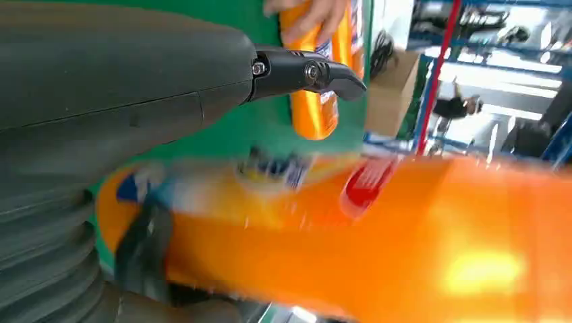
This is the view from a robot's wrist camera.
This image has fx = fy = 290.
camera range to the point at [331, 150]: 75.5 cm.
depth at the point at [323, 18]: 36.8 cm.
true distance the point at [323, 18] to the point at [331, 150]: 42.1 cm.
